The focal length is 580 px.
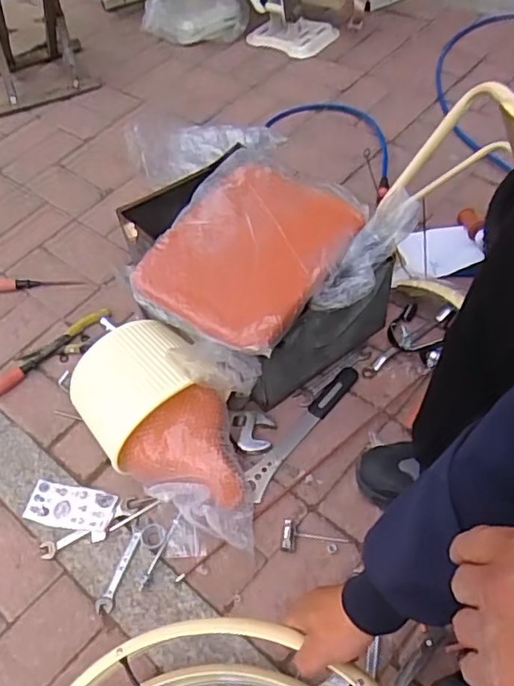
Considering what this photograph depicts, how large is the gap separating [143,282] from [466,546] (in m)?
0.614

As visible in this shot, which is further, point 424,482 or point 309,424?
point 309,424

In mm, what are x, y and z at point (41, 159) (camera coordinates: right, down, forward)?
(-505, -421, 1382)

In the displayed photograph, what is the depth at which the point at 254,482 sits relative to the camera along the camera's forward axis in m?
0.860

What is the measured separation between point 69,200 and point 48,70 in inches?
19.82

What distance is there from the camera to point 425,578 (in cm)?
47.0

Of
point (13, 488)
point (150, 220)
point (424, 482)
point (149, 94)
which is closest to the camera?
point (424, 482)

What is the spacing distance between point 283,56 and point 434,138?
0.749m

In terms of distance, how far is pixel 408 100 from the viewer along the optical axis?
1.407m

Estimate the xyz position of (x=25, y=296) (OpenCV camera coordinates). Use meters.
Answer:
(-0.452, -0.087, 1.127)

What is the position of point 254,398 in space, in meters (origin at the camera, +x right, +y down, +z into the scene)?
(-0.006, 0.095, 0.942)

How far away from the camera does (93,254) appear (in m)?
1.184

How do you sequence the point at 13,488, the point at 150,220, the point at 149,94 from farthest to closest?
1. the point at 149,94
2. the point at 150,220
3. the point at 13,488

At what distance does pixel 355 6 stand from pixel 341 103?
338 mm

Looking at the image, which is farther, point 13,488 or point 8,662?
point 13,488

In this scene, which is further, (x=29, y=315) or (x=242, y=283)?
(x=29, y=315)

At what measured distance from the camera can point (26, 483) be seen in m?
0.883

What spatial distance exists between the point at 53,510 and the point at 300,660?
465 millimetres

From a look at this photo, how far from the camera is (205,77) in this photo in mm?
1582

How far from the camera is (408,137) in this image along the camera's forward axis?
1333 millimetres

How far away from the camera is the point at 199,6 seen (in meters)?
1.608

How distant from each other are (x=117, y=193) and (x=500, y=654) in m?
1.191

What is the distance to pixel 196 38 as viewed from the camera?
162.9 cm
